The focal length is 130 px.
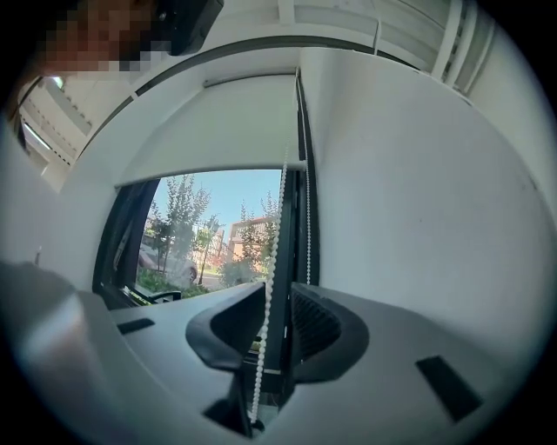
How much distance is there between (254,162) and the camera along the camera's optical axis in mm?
281

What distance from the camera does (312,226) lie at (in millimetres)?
226

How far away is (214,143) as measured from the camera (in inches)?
12.70

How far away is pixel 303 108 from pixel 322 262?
52.3 cm

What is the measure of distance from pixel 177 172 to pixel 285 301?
0.403 m

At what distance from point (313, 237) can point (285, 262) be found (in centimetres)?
7.5

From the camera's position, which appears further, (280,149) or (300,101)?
(300,101)

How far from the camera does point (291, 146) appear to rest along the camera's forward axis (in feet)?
0.980

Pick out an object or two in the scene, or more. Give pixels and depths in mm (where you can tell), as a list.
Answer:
- window (210, 235)
- white bead chain (276, 240)
- white roller blind (218, 131): 349 mm

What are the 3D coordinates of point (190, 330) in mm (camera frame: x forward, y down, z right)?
(39, 46, -37)

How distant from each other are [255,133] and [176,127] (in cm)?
41.1

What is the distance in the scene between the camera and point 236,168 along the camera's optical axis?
281 mm

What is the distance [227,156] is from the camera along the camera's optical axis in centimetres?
29.4

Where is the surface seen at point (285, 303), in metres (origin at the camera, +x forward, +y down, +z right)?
(0.220, 0.154, 0.012)

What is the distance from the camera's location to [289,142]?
0.305 m

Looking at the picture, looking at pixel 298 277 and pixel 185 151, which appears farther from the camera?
pixel 185 151

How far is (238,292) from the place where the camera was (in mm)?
82
